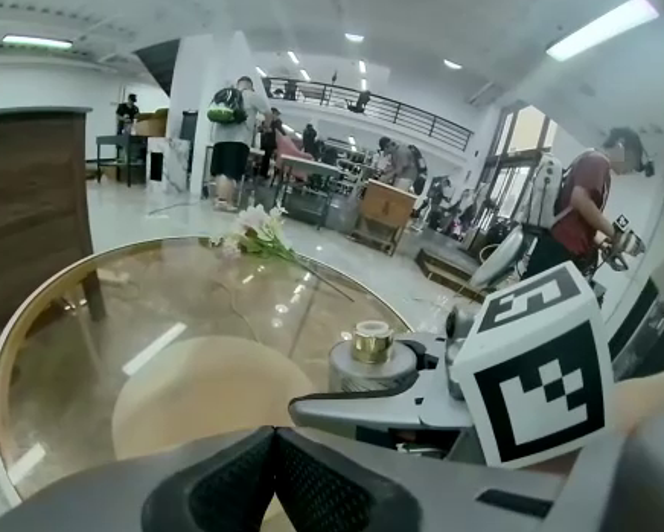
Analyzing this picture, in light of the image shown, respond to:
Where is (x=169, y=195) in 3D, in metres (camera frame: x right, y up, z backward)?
(-2.100, 1.052, -2.609)

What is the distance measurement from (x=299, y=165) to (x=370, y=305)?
8.805 ft

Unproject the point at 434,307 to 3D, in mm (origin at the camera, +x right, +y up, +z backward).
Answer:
(883, -322, -1941)

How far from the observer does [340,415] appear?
0.402 feet

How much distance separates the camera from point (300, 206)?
10.324ft

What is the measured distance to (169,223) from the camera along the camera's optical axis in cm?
172.6

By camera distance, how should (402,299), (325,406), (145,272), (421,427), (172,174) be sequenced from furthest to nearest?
(172,174) > (402,299) > (145,272) > (325,406) > (421,427)

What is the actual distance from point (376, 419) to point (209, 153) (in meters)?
3.64

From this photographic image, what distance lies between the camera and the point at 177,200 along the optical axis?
8.115 ft

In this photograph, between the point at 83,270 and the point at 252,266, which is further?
the point at 252,266

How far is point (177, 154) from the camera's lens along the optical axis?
2717mm

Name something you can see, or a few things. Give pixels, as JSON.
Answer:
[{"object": "brown wooden cabinet", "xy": [9, 215]}, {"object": "container", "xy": [370, 352]}]

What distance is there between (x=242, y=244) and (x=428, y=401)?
39.1cm

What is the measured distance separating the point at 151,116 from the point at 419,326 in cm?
462.2

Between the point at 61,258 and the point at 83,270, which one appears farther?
the point at 61,258

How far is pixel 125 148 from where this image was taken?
8.450ft

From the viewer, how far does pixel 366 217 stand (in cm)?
289.9

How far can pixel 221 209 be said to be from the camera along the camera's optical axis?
2.53 meters
